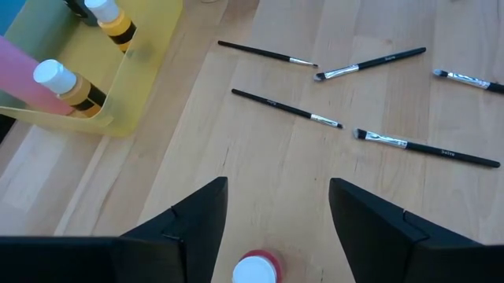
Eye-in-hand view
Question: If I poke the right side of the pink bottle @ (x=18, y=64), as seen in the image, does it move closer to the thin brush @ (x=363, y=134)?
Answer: No

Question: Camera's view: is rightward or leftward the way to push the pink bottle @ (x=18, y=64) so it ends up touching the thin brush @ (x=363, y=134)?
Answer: Rightward

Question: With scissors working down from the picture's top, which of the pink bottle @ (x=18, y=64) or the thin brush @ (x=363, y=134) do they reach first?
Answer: The pink bottle

